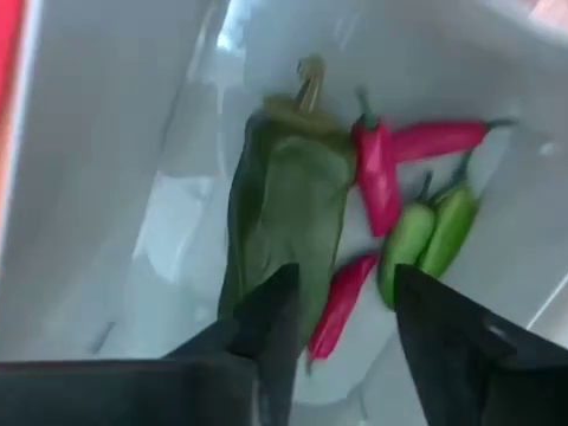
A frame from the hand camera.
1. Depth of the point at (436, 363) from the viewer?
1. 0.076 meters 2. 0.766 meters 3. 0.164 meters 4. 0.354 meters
1
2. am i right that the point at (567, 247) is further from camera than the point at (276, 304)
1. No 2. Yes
2
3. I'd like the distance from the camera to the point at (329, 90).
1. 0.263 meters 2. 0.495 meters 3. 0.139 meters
3
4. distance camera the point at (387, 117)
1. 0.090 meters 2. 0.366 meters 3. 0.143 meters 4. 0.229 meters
3
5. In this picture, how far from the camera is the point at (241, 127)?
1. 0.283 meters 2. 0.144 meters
2
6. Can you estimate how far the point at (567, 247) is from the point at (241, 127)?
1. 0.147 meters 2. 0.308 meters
1
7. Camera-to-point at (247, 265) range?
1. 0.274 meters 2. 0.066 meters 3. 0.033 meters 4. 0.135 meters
4
